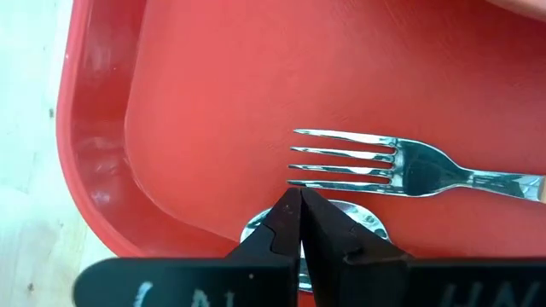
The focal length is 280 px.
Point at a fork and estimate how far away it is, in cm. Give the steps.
Location: (423, 174)
Opposite edges: (416, 196), (421, 142)
Apparent size = sqrt((421 - 416)^2 + (196 - 142)^2) = 54 px
True size: about 2.5 cm
Distance from the camera = focal length * true size / apparent size = 280 * 2.5 / 54 = 13.0 cm
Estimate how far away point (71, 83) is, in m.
0.140
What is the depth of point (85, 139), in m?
0.148
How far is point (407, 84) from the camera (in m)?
0.123
